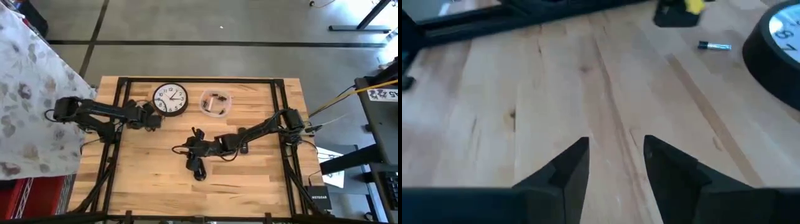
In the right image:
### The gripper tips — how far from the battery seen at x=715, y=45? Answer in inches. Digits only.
10.6

